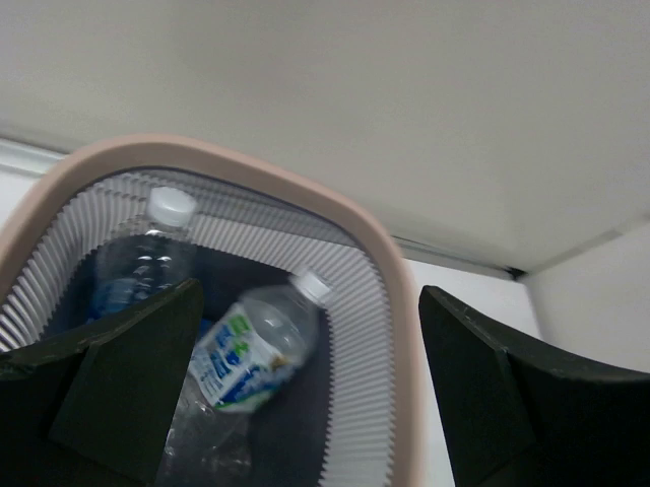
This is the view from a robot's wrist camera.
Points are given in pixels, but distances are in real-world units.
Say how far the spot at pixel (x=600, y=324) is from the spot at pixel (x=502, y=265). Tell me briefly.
It's about 20.8 centimeters.
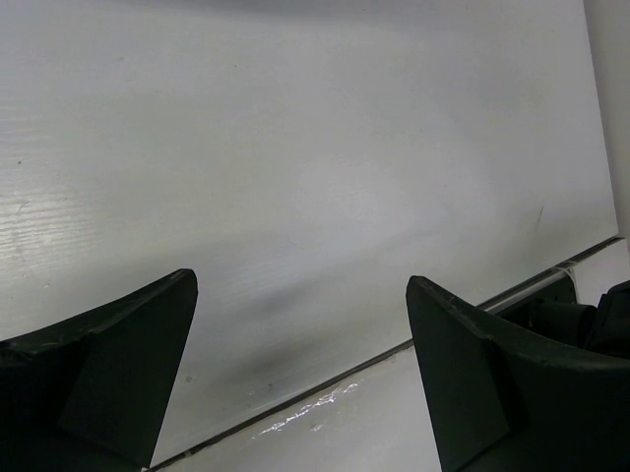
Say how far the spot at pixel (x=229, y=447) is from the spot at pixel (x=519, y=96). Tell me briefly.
It's about 51.0 centimeters.
